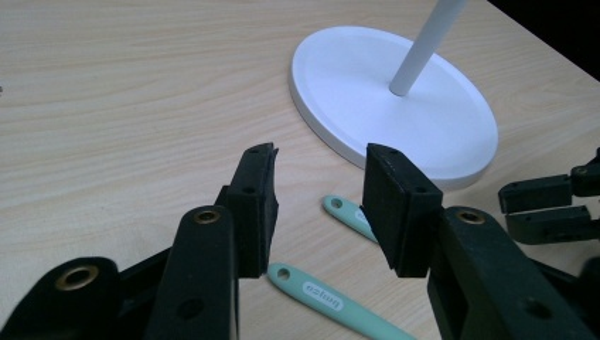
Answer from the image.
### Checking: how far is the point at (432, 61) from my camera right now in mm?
approx. 346 millimeters

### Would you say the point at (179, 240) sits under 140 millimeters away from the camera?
yes

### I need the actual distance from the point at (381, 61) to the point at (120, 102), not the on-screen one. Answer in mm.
approx. 245 millimeters

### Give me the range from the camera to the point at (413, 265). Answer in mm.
approx. 84 millimeters

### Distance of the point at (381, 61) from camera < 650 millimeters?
yes

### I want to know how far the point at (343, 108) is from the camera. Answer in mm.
approx. 261 millimeters

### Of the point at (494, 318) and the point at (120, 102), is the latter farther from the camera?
yes

